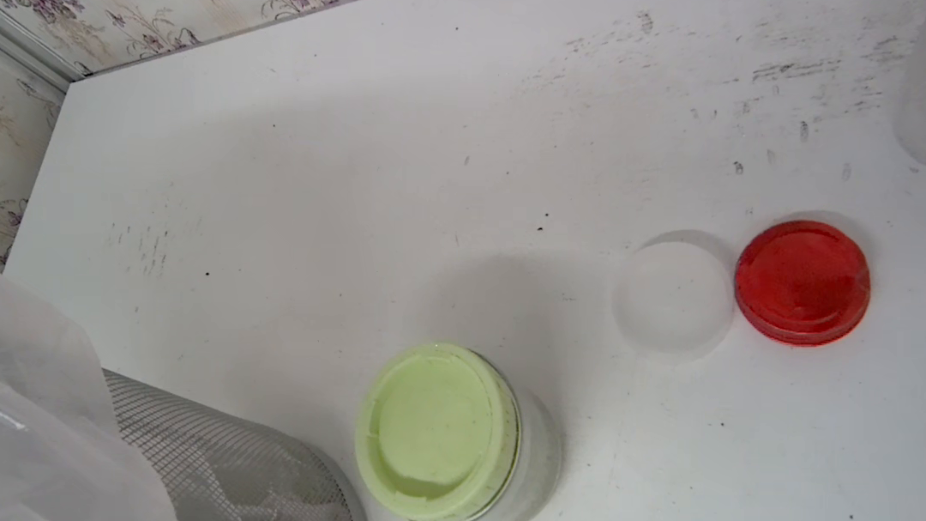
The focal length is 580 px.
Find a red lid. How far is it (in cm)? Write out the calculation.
Pixel: (800, 272)
Edge pixels: (802, 221), (802, 345)
Span in pixels = 345 - 221 = 124 px
Actual span ≈ 6.5 cm
Depth = focal length · actual span / span in pixels = 580 · 6.5 / 124 = 30.4 cm
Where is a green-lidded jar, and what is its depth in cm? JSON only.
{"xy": [457, 437], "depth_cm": 27.3}
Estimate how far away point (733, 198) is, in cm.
35.2
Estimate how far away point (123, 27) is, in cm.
73.3
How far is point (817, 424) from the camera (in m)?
0.30
